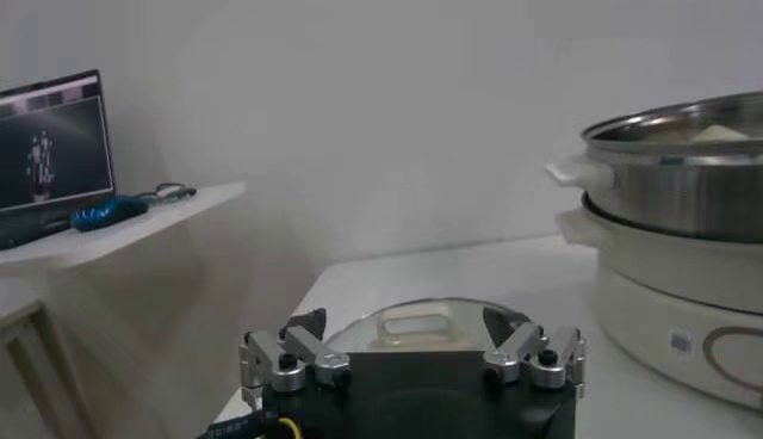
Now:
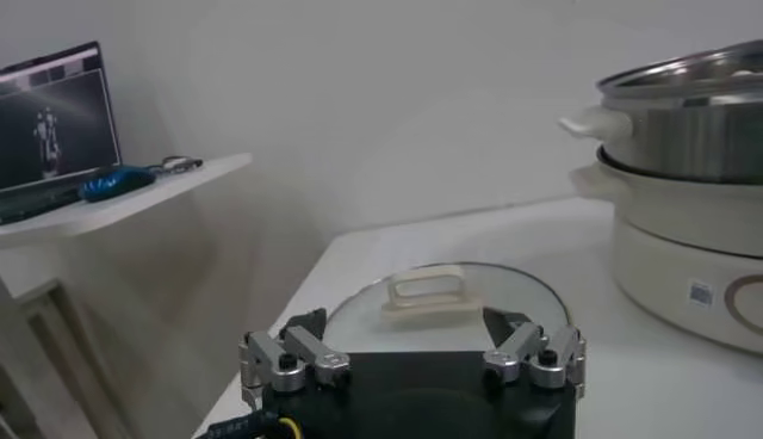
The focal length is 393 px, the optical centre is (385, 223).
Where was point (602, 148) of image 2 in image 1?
[587, 194]
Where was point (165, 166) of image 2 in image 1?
[158, 194]
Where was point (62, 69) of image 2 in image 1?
[61, 95]
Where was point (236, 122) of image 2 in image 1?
[231, 151]
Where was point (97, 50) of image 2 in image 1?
[96, 78]
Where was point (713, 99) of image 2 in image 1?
[687, 159]
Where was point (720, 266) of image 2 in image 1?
[698, 316]
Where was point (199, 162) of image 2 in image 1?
[193, 191]
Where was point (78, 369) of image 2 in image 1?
[54, 396]
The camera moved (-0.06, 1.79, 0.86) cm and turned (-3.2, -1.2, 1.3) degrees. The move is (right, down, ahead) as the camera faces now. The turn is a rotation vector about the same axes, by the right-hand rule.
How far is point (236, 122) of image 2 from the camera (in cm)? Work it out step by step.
Match in image 1: (231, 151)
Lens distortion: small
With the camera's turn undone = (231, 151) rotated by (3.2, 1.2, -1.3) degrees = (237, 132)
Parallax in y = 132 - 122 = 10 px
Pixels from centre = 132 - 223 = -91 px
Depth = (focal length * move down - pixels from centre * move ahead) / parallax = (393 * 1.79 - (-91) * 0.86) / 10 = (703.47 - (-78.26)) / 10 = 781.73 / 10 = 78.2 cm
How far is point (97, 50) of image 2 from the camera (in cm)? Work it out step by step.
Match in image 1: (96, 78)
Lens distortion: small
With the camera's turn undone = (96, 78) rotated by (3.2, 1.2, -1.3) degrees = (99, 62)
Parallax in y = 62 - 50 = 12 px
Pixels from centre = 62 - 223 = -161 px
Depth = (focal length * move down - pixels from centre * move ahead) / parallax = (393 * 1.79 - (-161) * 0.86) / 12 = (703.47 - (-138.46)) / 12 = 841.93 / 12 = 70.2 cm
